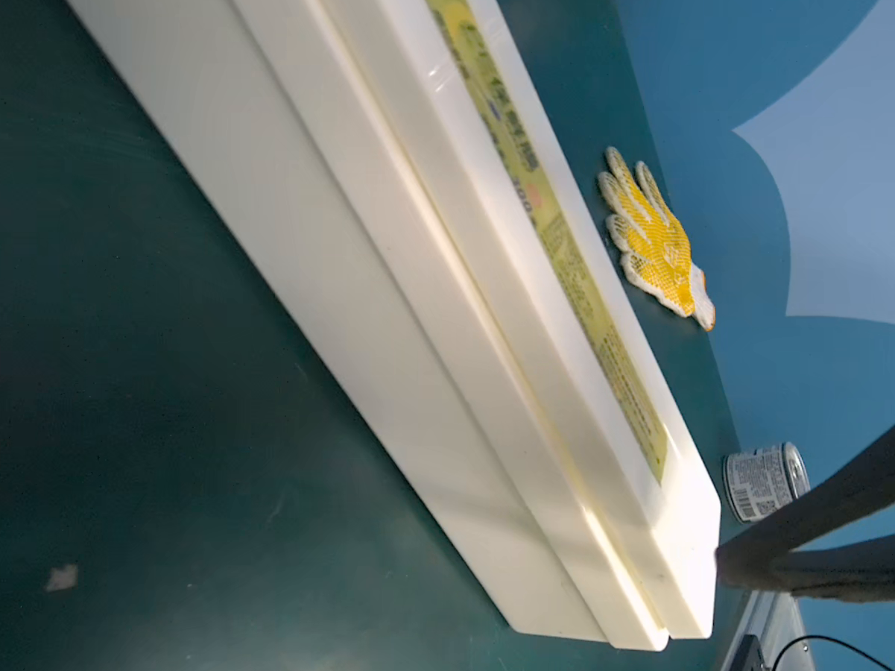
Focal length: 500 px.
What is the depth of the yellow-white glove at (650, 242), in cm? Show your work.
Physical size ~ 16.2 cm
Opposite edges: (609, 148), (682, 316)
Apparent size = sqrt((682 - 609)**2 + (316 - 148)**2) = 183 px
Depth = focal length * physical size / apparent size = 500 * 16.2 / 183 = 44.3 cm
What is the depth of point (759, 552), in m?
0.144
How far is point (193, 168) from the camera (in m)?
0.164
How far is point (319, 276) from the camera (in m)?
0.166
